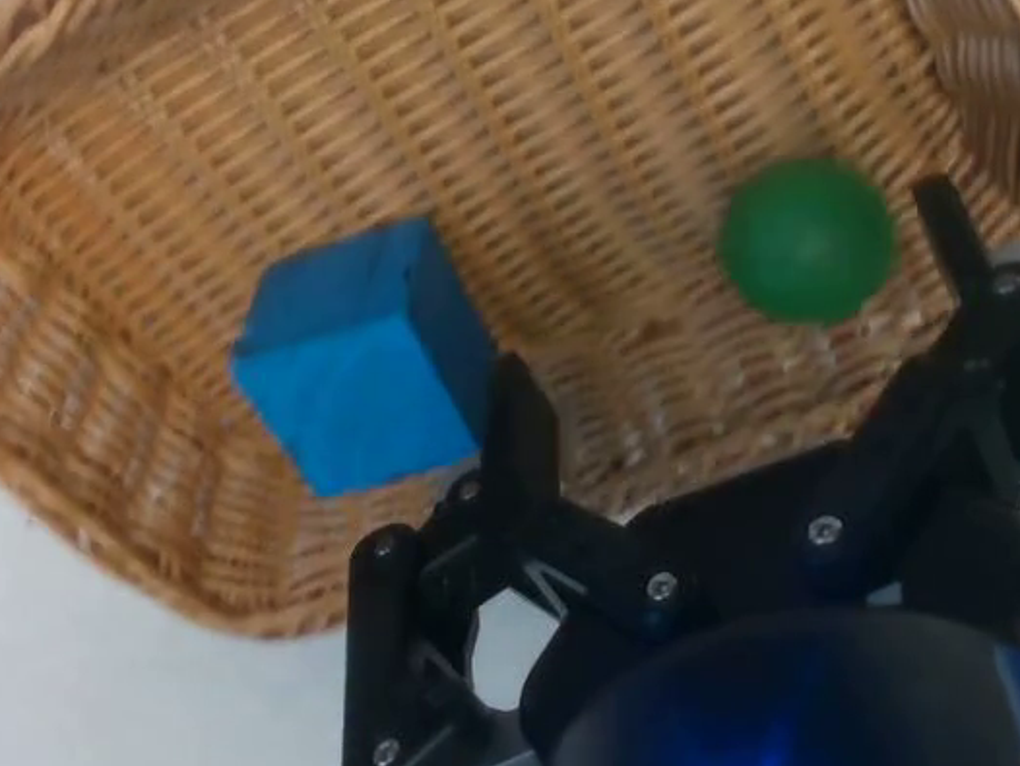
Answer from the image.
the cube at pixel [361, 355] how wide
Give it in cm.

7

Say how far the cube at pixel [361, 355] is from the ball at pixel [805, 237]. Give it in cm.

11

